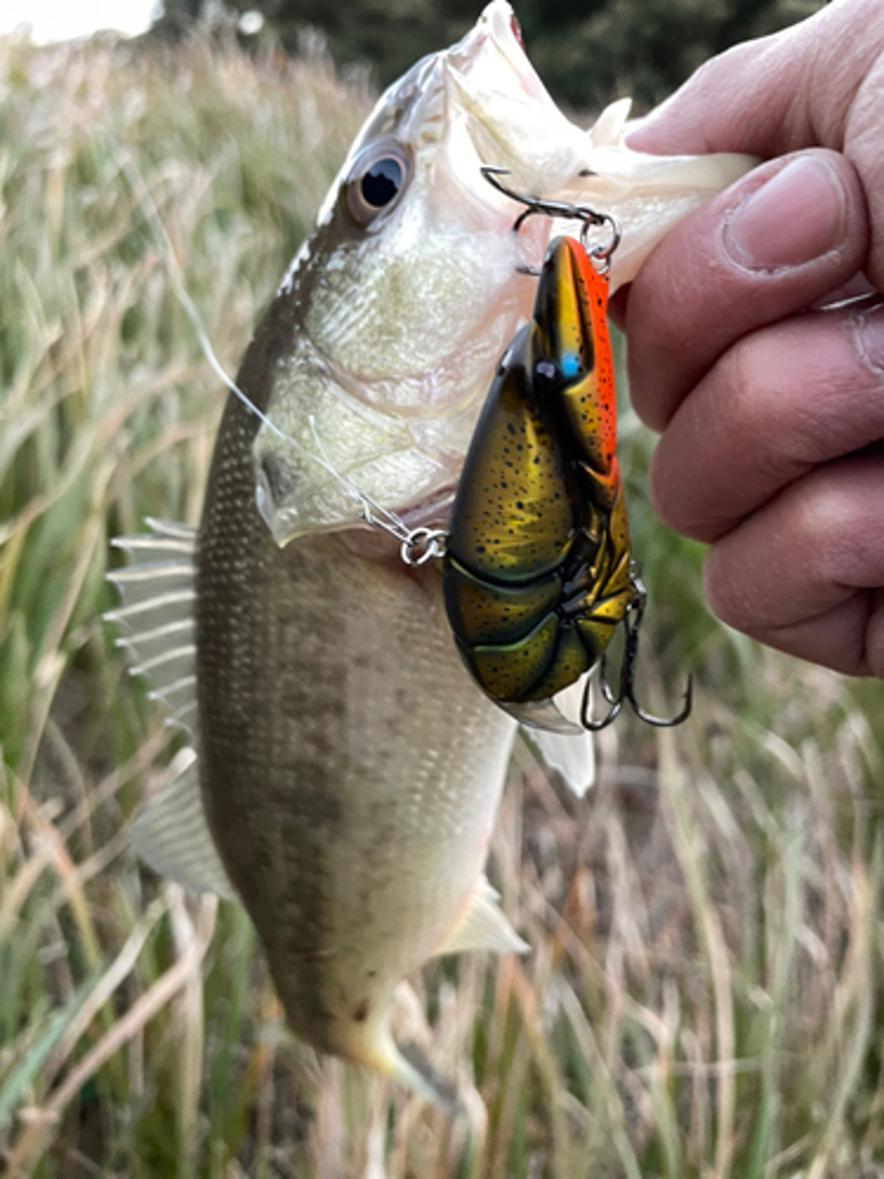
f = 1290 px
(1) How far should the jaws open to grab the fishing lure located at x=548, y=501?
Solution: The fishing lure located at x=548, y=501: about 2.0cm.
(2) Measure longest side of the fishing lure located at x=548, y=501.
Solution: It measures roughly 6.3cm.
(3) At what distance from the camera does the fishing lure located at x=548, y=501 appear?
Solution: That's 15.5cm.
